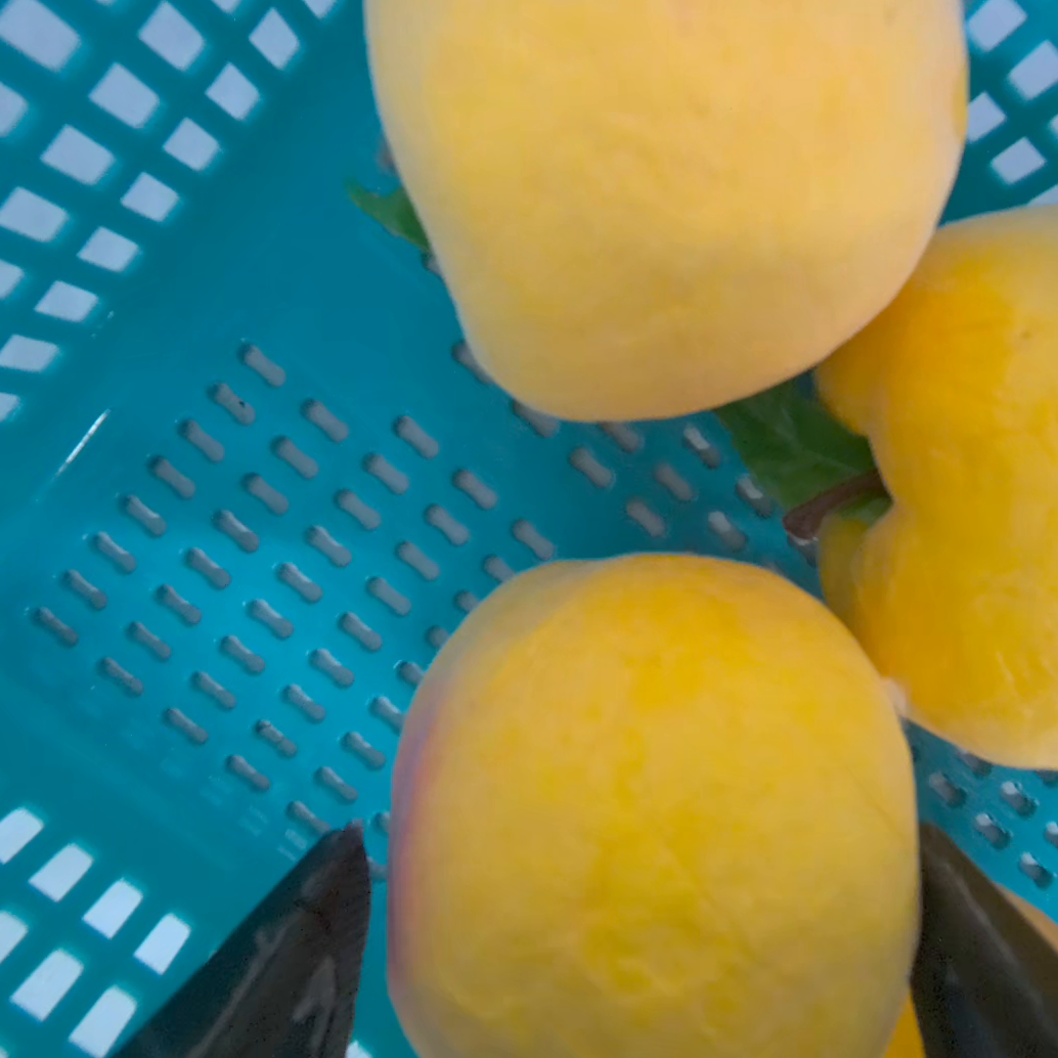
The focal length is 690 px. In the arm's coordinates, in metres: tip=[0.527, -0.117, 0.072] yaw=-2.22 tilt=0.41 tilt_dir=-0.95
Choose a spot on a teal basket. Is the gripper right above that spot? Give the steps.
Teal basket: pixel (77, 478)
Spot straight below the gripper: (619, 857)
Offset right in the image ≈ -0.096 m
Offset up in the image ≈ 0.047 m
Image right, in the arm's axes = (cos(yaw), sin(yaw)) = (cos(-2.22), sin(-2.22)) = (-0.605, -0.797)
Image up, in the arm's axes = (-sin(yaw), cos(yaw)) = (0.797, -0.605)
Move = offset right · image right + offset up · image up = -0.096 · (-0.605, -0.797) + 0.047 · (0.797, -0.605) = (0.096, 0.048) m
New position = tip + move = (0.527, -0.117) + (0.096, 0.048) = (0.623, -0.069) m
Distance to move = √(0.096² + 0.048²) = 0.107 m
Lined up (within 0.02 m)? 0.107 ≥ 0.02, so no
